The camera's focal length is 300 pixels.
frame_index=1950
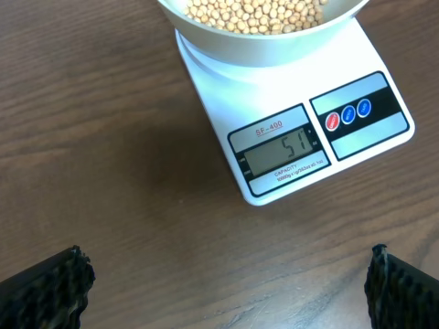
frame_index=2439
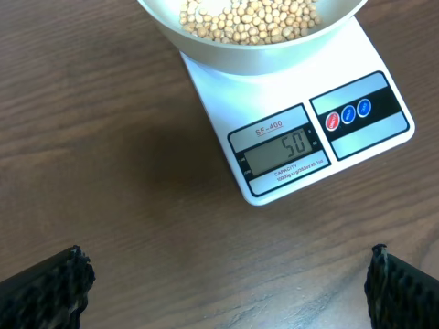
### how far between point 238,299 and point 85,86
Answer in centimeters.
Roughly 22.8 cm.

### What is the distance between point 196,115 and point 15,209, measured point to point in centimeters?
roughly 17.2 cm

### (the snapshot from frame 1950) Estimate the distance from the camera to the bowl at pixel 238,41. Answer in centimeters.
Roughly 16.6 cm.

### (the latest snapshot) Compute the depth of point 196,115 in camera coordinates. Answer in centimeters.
26.3 cm, roughly.

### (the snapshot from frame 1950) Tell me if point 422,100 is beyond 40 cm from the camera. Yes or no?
no

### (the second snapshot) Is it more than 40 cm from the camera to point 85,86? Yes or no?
no

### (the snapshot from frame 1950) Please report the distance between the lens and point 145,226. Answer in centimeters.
Point 145,226 sits about 24.3 cm away.

